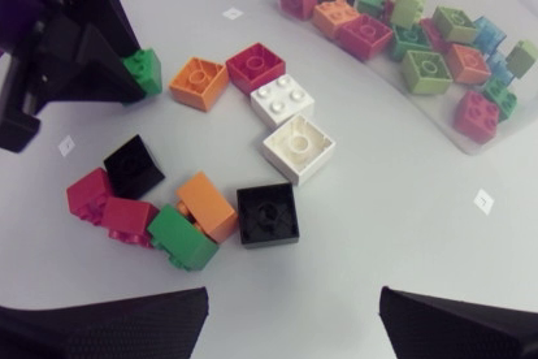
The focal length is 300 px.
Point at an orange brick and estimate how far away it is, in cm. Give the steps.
Location: (203, 206)
Edges: (195, 219), (222, 197)
Size in pixels = √((222 − 195)² + (219 − 197)²) = 35 px
True size ≈ 1.9 cm
Depth = focal length × true size / size in pixels = 300 × 1.9 / 35 = 16.3 cm
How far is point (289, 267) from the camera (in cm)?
17.7
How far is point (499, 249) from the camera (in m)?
0.185
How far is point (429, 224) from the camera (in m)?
0.187
